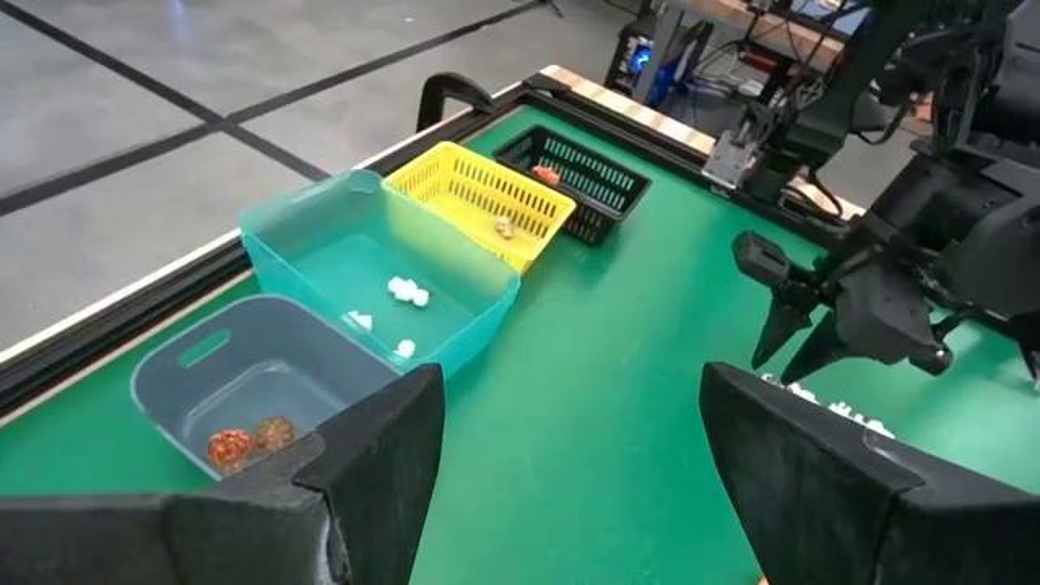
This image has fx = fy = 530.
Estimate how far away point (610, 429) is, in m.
0.424
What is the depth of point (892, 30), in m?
0.538
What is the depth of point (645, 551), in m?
0.358
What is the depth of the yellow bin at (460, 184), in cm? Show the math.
Real size ≈ 15.4 cm
Edge pixels: (424, 154), (550, 238)
Size in the image = sqrt((550 - 424)^2 + (238 - 154)^2) = 151 px
Depth = focal length * real size / size in the image = 530 * 15.4 / 151 = 54.1 cm
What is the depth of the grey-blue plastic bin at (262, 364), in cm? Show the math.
Real size ≈ 7.8 cm
Edge pixels: (221, 313), (282, 415)
Size in the image = sqrt((282 - 221)^2 + (415 - 313)^2) = 119 px
Depth = focal length * real size / size in the image = 530 * 7.8 / 119 = 34.7 cm
